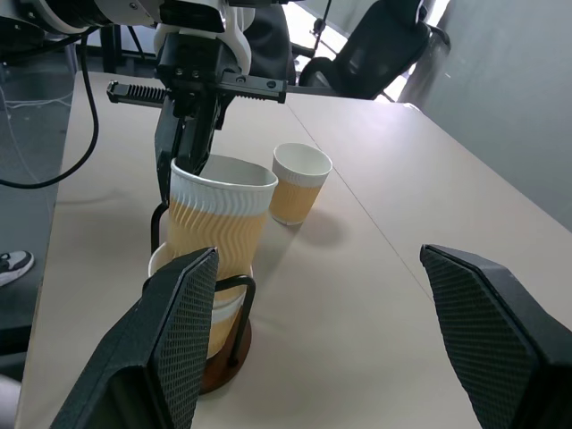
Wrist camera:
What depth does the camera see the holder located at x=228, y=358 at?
0.283 metres
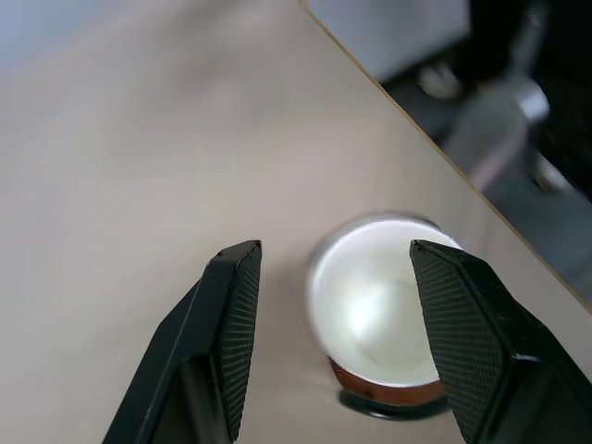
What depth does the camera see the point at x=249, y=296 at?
0.081 metres
